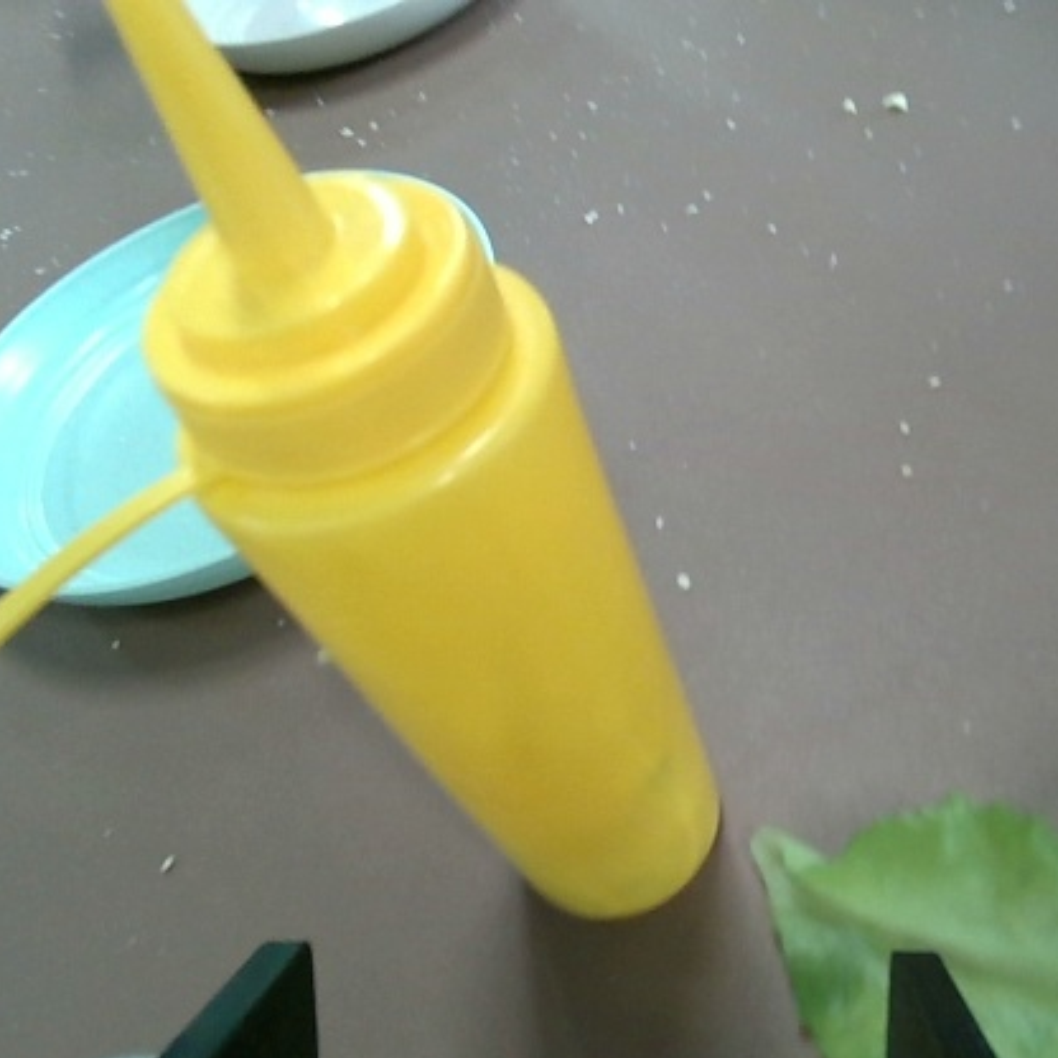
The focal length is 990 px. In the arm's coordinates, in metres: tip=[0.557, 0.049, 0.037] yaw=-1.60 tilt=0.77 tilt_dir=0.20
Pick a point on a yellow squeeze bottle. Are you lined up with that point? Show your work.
Yellow squeeze bottle: pixel (390, 451)
Going straight down, the gripper lands at: (667, 1032)
Offset right in the picture ≈ 0.002 m
Offset up in the picture ≈ 0.026 m
Picture right, in the arm's axes = (cos(yaw), sin(yaw)) = (cos(-1.60), sin(-1.60)) = (-0.029, -1.000)
Picture up, in the arm's axes = (-sin(yaw), cos(yaw)) = (1.000, -0.029)
Move = offset right × picture right + offset up × picture up = 0.002 × (-0.029, -1.000) + 0.026 × (1.000, -0.029) = (0.026, -0.003) m
Goal = tip + move = (0.557, 0.049) + (0.026, -0.003) = (0.583, 0.046) m
Distance to move = √(0.026² + (-0.003)²) = 0.026 m
Lined up (within 0.02 m)? 0.026 ≥ 0.02, so no
